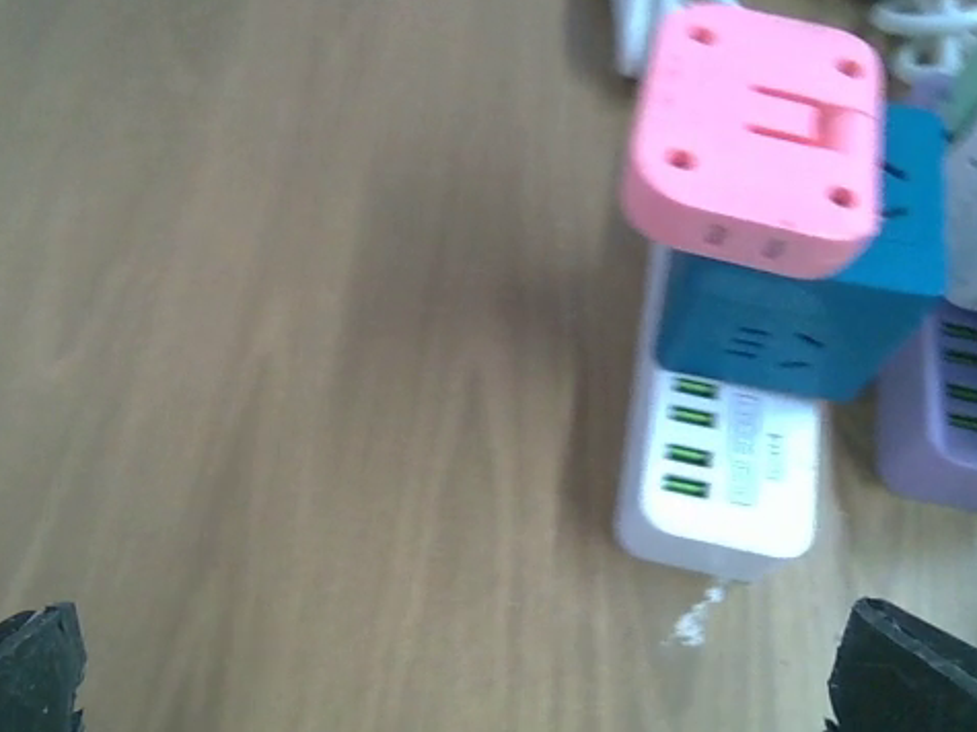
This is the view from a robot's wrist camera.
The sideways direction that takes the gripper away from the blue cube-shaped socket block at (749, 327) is left.
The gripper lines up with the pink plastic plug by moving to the right.
